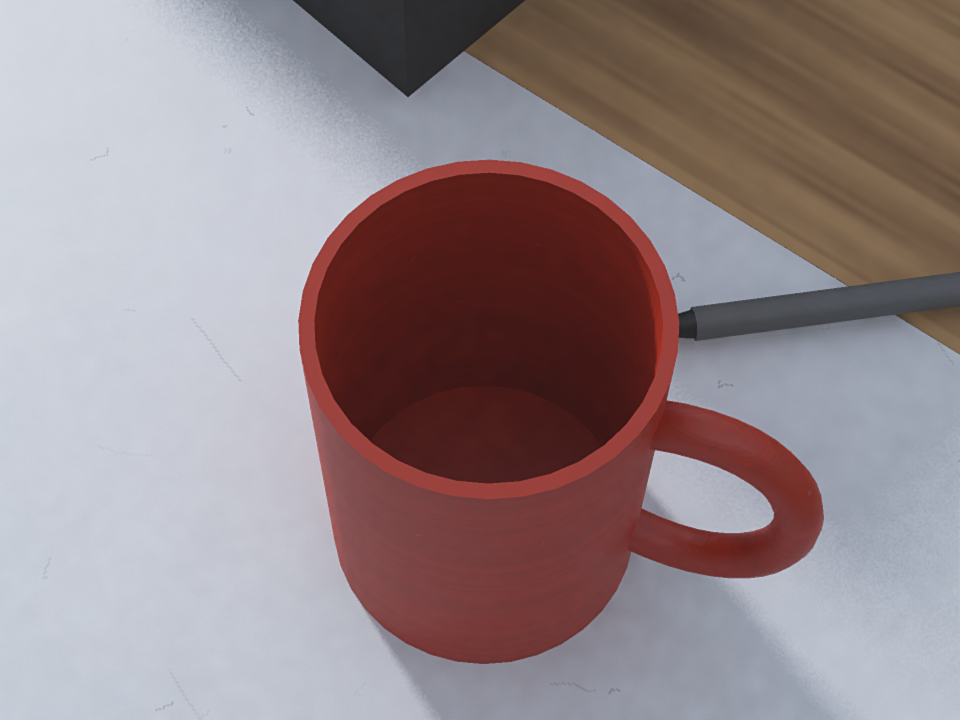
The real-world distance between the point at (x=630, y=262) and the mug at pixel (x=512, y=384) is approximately 0.09 m.
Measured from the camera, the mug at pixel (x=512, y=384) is 0.44 m away.
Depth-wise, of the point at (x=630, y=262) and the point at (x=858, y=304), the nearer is the point at (x=630, y=262).
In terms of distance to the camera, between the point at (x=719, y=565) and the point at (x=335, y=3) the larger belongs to the point at (x=335, y=3).
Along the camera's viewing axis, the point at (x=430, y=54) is 0.48 m out.
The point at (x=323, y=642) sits 0.42 m from the camera.
